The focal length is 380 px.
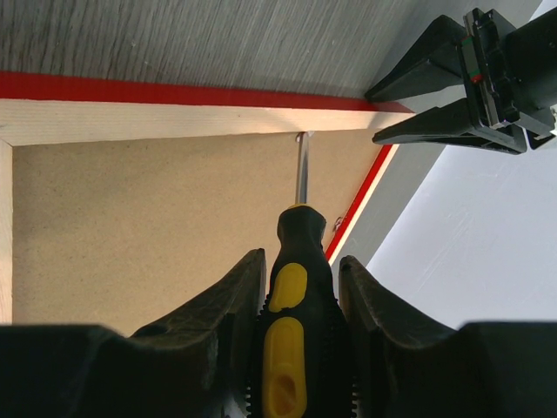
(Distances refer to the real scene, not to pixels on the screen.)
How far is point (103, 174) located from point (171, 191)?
42 mm

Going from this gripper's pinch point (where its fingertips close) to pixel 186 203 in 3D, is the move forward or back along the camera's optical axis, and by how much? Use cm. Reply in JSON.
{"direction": "forward", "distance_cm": 7.2}

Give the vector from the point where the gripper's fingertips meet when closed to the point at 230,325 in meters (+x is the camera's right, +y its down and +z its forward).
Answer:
(-0.020, 0.006, -0.064)

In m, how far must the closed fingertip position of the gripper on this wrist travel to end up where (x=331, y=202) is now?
0.221

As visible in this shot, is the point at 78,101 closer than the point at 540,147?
Yes

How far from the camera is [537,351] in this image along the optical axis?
0.099ft

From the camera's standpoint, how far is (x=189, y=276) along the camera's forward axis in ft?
0.885

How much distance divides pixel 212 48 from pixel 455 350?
0.170 metres

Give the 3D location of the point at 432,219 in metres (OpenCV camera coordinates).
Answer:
(0.259, 0.017, 0.612)

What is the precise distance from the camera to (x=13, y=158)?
140 mm

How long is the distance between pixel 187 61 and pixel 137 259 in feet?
0.374

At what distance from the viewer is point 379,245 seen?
0.656 metres

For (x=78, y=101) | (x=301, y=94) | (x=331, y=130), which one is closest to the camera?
(x=78, y=101)

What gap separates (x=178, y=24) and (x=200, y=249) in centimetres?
14.5

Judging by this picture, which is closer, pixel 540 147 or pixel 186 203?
pixel 186 203

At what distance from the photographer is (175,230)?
0.749ft

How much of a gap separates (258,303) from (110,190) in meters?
0.094

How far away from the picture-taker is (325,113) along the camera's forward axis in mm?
250

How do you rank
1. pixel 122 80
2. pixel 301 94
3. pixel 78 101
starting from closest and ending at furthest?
pixel 78 101 → pixel 122 80 → pixel 301 94

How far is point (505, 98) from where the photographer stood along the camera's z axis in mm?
220

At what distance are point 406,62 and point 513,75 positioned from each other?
0.241 ft

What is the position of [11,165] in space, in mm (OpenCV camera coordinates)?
(-94, -15, 141)

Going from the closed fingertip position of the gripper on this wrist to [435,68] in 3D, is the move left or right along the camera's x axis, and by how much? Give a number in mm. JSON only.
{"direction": "right", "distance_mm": 104}

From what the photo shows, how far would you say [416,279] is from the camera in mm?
650

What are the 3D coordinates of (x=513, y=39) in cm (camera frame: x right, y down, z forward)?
(15.0, -10.8, 22.8)

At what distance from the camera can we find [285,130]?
237mm

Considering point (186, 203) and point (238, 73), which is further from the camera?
point (186, 203)
